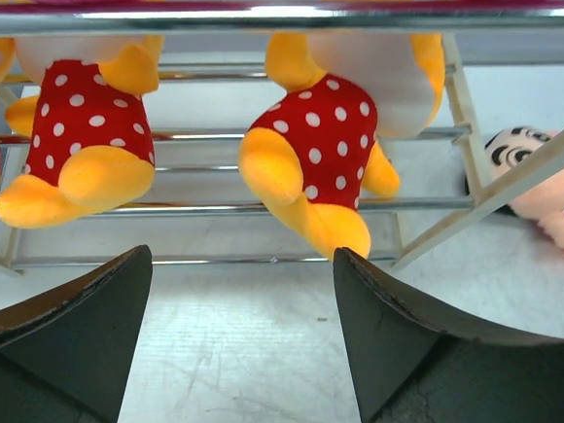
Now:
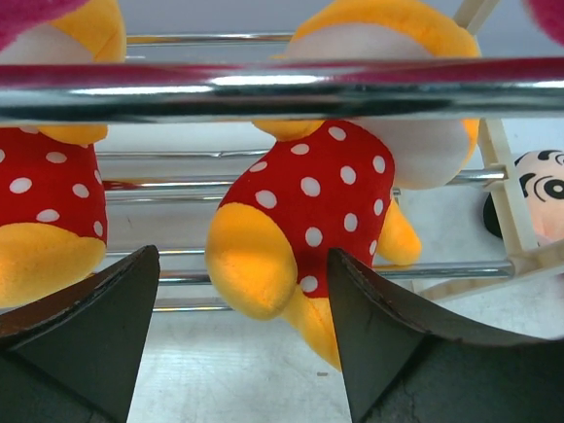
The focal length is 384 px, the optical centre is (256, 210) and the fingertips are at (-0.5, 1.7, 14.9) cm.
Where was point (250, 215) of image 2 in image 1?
[270, 135]
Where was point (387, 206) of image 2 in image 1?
[371, 144]
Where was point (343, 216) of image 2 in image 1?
[337, 143]
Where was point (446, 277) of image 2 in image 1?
[421, 210]
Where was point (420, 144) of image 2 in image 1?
[397, 95]
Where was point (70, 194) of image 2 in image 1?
[132, 130]
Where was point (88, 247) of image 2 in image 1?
[145, 169]
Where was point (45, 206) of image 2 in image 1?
[115, 136]
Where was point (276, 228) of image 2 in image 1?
[288, 145]
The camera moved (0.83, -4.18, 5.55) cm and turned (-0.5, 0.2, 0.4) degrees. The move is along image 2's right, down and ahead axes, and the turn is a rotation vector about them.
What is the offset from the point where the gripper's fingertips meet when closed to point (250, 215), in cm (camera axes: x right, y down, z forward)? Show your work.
Match in image 1: (270, 135)
Lens distortion: small
With the camera's turn undone = (270, 135) rotated by (0.5, -0.2, -0.4) degrees = (268, 131)
Parallax in y = 131 - 215 = -84 px
Pixels from centre = 131 - 210 = -79 px
Depth = (focal length * move down - pixels from centre * move ahead) / parallax = (384 * (-4.18) - (-79) * 5.55) / (-84) = (-1605.12 - (-438.45)) / (-84) = -1166.67 / (-84) = 13.9 cm
Right of the camera = (x - centre x) * depth / focal length = (250 - 256) * 13.9 / 384 = -0.2 cm
Down from the camera = (y - centre y) * depth / focal length = (215 - 210) * 13.9 / 384 = 0.2 cm
Offset = (right, down, depth) - fingertips = (-0.2, 0.2, 13.9) - (-0.5, 1.7, 14.9) = (0.3, -1.5, -1.0) cm
Between the fingers? maybe
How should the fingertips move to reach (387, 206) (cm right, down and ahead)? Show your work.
Match in image 1: (371, 144)
Lens distortion: small
With the camera's turn undone = (371, 144) rotated by (0.5, -0.2, -0.4) degrees = (369, 140)
Parallax in y = 140 - 206 = -66 px
Pixels from centre = 140 - 210 = -70 px
Depth = (focal length * move down - pixels from centre * move ahead) / parallax = (384 * (-4.18) - (-70) * 5.55) / (-66) = (-1605.12 - (-388.5)) / (-66) = -1216.62 / (-66) = 18.4 cm
Right of the camera = (x - centre x) * depth / focal length = (387 - 256) * 18.4 / 384 = 6.3 cm
Down from the camera = (y - centre y) * depth / focal length = (206 - 210) * 18.4 / 384 = -0.2 cm
Offset = (right, down, depth) - fingertips = (6.3, -0.2, 18.4) - (-0.5, 1.7, 14.9) = (6.8, -1.9, 3.5) cm
Between the fingers? no
